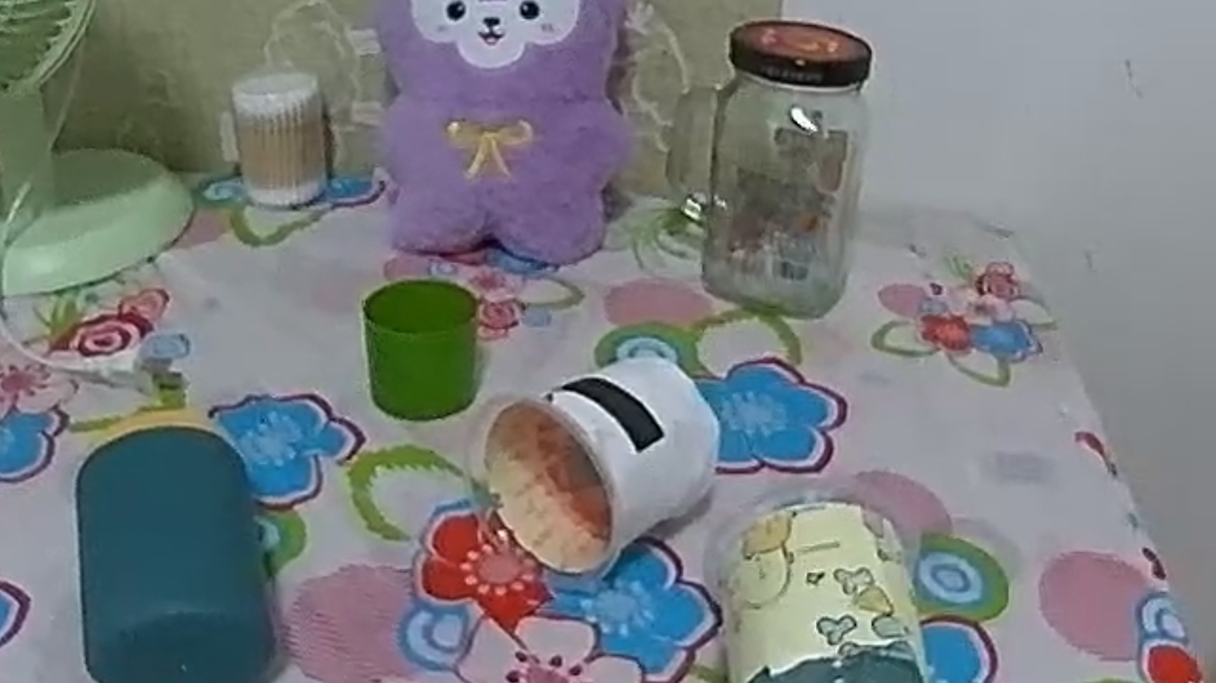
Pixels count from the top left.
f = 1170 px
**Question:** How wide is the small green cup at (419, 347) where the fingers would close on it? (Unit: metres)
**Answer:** 0.05 metres wide.

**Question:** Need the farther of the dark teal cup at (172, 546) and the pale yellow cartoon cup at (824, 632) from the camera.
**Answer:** The dark teal cup sits farther back.

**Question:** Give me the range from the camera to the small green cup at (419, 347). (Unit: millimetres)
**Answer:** Its depth is about 505 millimetres.

